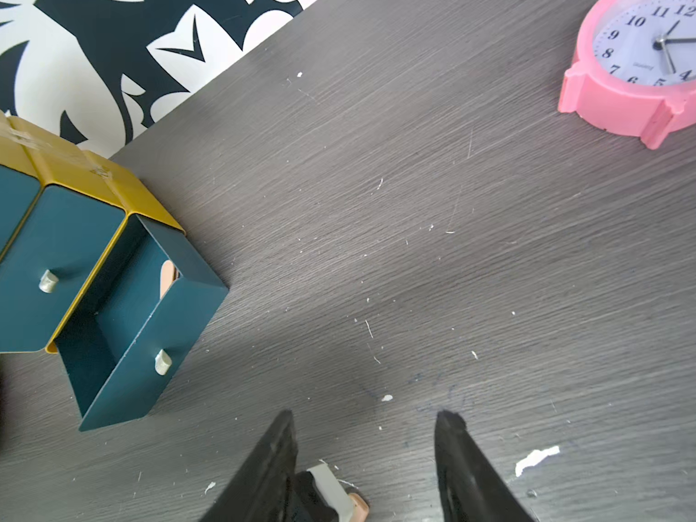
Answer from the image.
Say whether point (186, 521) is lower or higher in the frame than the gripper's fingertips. lower
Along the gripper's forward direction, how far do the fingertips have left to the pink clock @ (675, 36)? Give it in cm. 18
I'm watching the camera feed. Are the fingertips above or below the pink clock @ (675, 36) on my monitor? below
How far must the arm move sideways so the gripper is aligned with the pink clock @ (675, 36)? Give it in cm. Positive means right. 20
